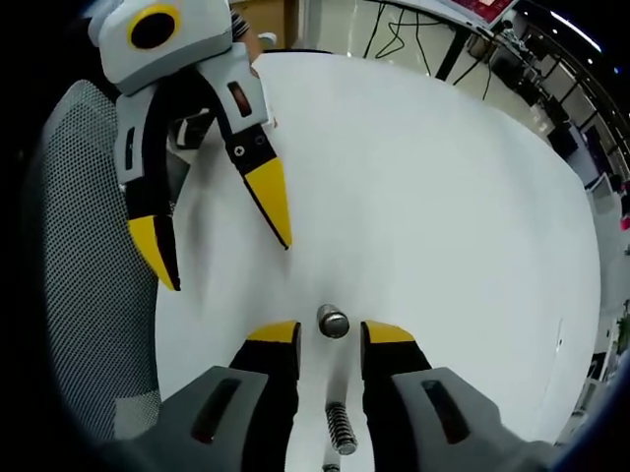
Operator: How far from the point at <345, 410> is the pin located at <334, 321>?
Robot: 10.1 cm
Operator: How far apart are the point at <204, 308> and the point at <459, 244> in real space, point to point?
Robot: 23.7 cm
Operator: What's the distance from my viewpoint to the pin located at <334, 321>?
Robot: 9.5 cm
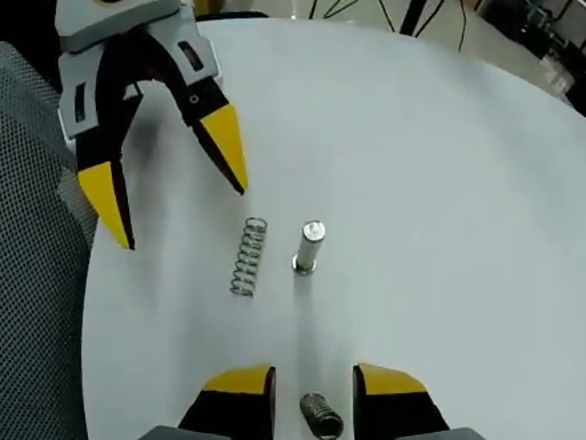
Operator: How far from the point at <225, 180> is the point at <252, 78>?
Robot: 14.1 cm
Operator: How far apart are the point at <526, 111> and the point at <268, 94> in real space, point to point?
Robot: 42.7 cm
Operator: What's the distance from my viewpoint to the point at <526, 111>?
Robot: 33.1 cm
